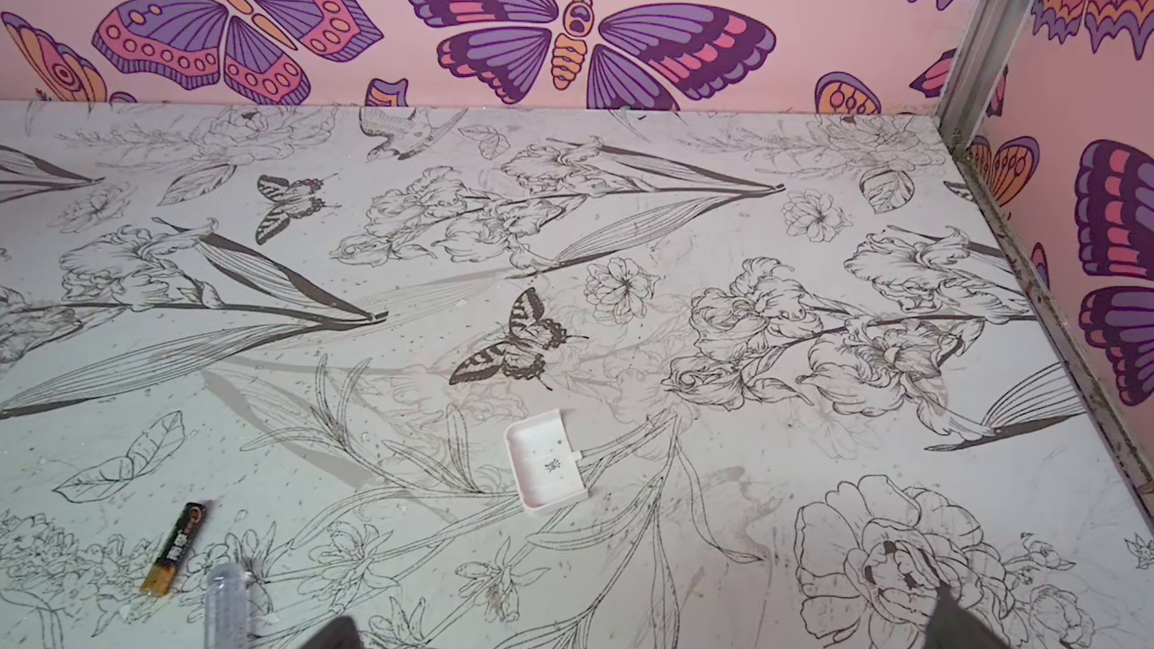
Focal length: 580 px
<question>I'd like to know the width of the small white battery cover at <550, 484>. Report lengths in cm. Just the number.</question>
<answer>3.7</answer>
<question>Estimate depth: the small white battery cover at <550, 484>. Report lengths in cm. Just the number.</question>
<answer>32.3</answer>
